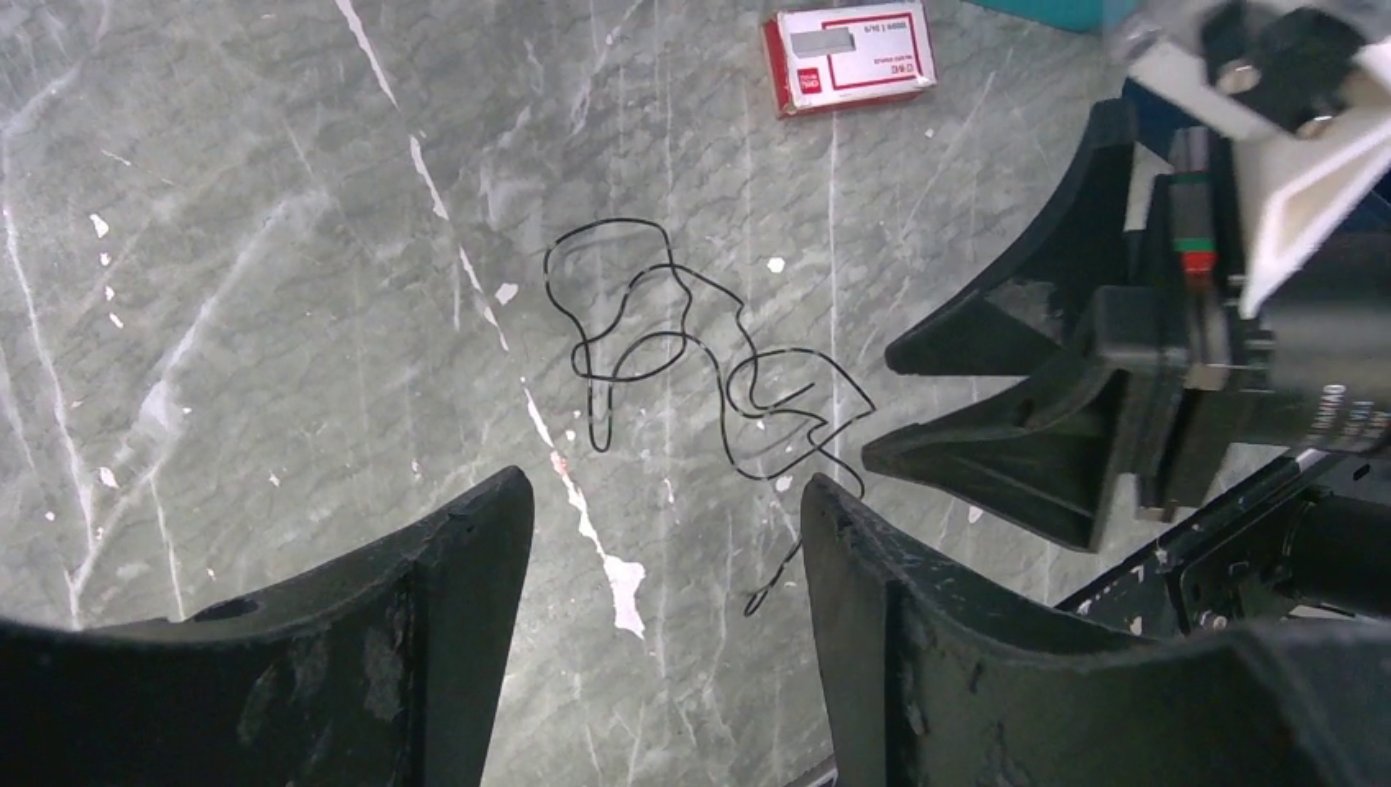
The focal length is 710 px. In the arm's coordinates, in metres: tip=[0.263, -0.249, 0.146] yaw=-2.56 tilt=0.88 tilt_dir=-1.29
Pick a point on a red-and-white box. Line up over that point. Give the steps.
Red-and-white box: pixel (847, 53)
Going straight down, the gripper lands at: (561, 423)
Offset right in the picture: about 0.112 m
Offset up in the picture: about 0.151 m
Picture right, in the arm's axes = (cos(yaw), sin(yaw)) = (cos(-2.56), sin(-2.56)) = (-0.836, -0.549)
Picture up, in the arm's axes = (-sin(yaw), cos(yaw)) = (0.549, -0.836)
Move = offset right * picture right + offset up * picture up = 0.112 * (-0.836, -0.549) + 0.151 * (0.549, -0.836) = (-0.011, -0.188) m
Goal = tip + move = (0.263, -0.249) + (-0.011, -0.188) = (0.252, -0.437) m
Length of the move = sqrt((-0.011)^2 + (-0.188)^2) = 0.188 m
Lined up before moving (within 0.02 m)? 0.188 >= 0.02, so no
